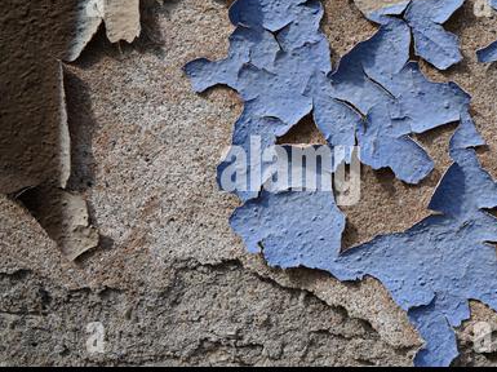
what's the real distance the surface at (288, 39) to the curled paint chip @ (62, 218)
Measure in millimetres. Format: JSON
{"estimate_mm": 147}
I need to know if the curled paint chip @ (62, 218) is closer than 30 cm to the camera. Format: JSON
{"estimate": false}
